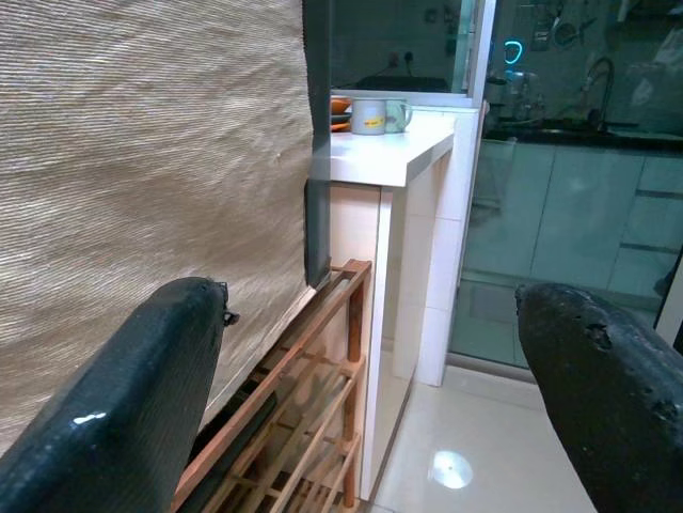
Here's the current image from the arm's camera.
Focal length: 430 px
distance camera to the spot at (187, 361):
2.9 in.
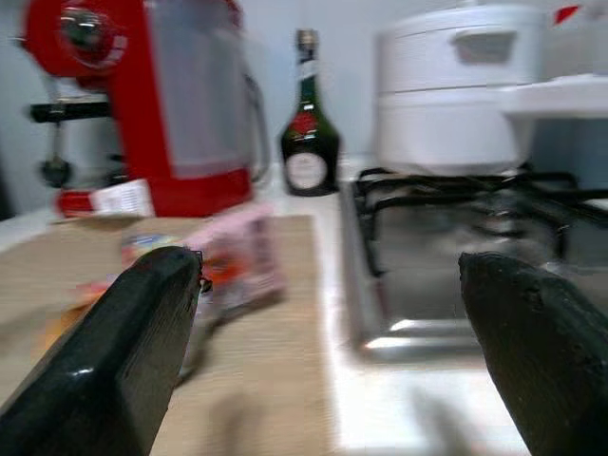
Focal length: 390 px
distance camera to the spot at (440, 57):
15.5 in.
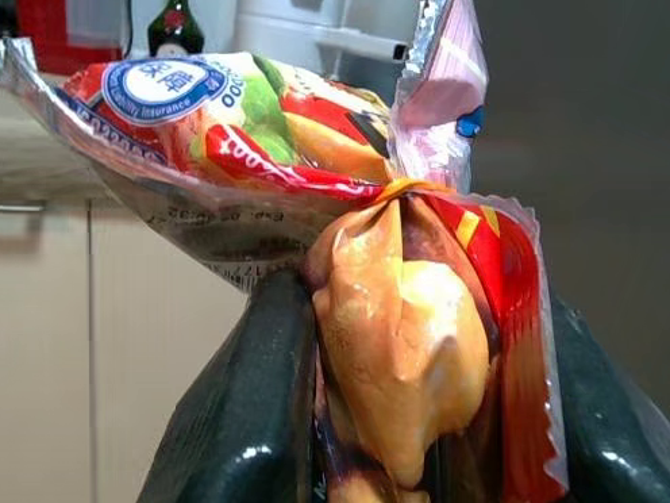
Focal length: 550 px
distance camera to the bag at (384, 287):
2.9 in.
